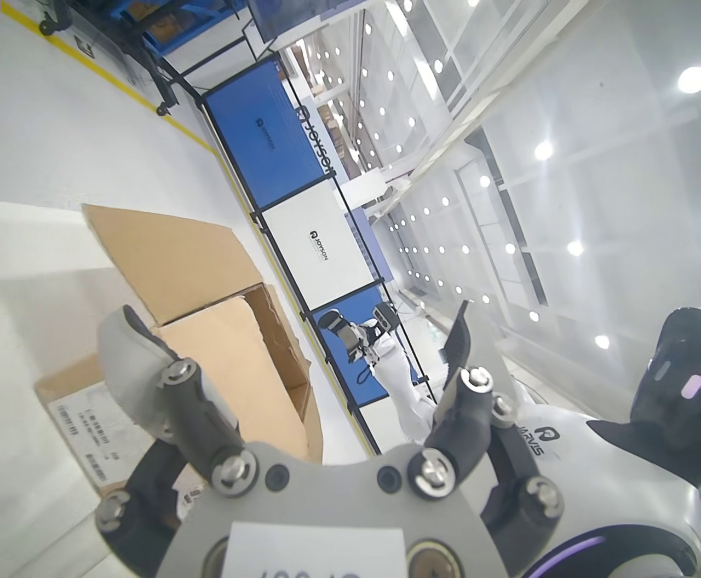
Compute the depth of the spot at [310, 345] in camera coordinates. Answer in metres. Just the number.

3.520

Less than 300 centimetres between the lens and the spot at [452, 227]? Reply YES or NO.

NO

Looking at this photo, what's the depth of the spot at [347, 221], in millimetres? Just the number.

3118

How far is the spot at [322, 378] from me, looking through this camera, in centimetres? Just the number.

330.7

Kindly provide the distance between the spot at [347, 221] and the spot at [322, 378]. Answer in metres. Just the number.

1.964

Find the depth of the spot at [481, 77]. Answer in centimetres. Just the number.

370.3

